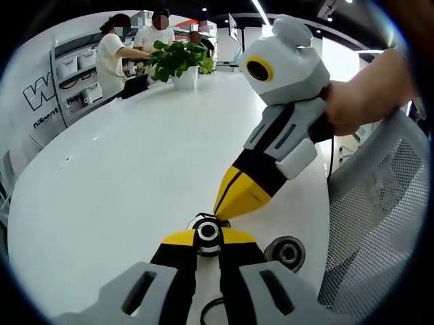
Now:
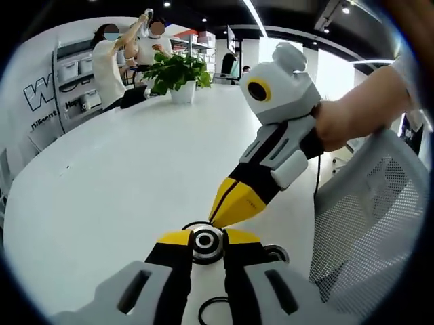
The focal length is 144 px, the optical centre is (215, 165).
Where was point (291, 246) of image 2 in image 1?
[304, 235]
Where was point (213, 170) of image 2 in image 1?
[218, 155]
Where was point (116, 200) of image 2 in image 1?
[115, 190]
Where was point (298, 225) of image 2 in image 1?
[310, 214]
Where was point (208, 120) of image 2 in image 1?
[212, 105]
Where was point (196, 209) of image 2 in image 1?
[203, 199]
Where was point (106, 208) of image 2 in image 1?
[105, 199]
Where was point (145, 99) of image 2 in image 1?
[147, 89]
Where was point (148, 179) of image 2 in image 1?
[148, 166]
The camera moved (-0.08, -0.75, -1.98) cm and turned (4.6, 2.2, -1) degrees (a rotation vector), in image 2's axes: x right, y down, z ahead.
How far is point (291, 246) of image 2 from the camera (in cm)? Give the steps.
Same point in image 1: (304, 235)
Lens distortion: too large to triangulate
Depth ≈ 14.7 cm
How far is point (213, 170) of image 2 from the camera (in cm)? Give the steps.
Same point in image 1: (218, 155)
Lens distortion: small
Without the rotation = (218, 155) rotated by (-4.6, -2.2, 1) degrees = (213, 167)
Disparity in y = 167 − 170 = -3 px, too small to triangulate
Depth ≈ 26.9 cm
